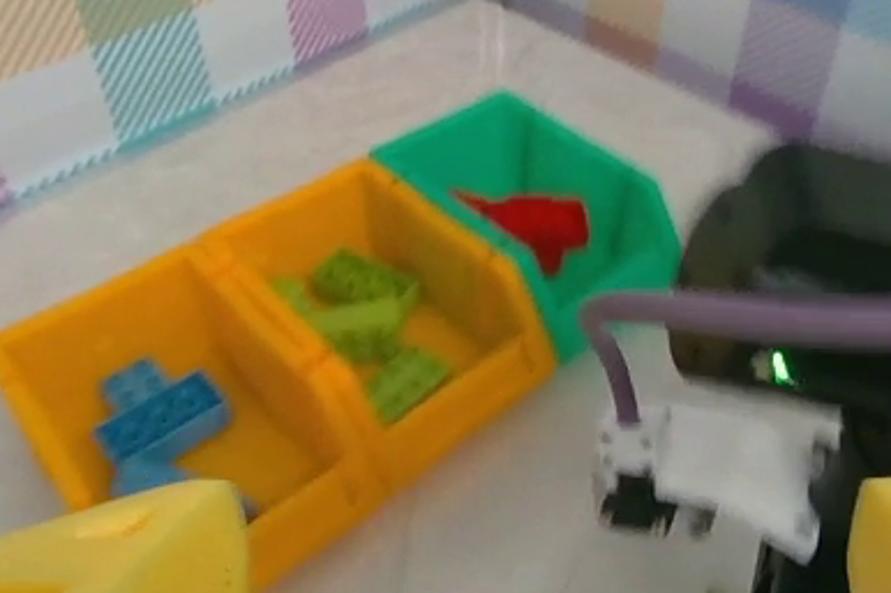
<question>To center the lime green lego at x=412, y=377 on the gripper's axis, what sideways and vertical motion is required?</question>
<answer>Move 7 centimeters to the left and 26 centimeters down.</answer>
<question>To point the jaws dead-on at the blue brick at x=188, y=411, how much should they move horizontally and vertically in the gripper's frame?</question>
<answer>Aligning the claw with the blue brick at x=188, y=411 in gripper coordinates takes 19 centimeters to the left and 25 centimeters down.</answer>
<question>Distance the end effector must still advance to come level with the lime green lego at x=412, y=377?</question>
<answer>About 35 centimeters along the axis.</answer>
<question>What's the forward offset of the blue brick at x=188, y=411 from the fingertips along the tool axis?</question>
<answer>The blue brick at x=188, y=411 is 32 centimeters ahead.</answer>
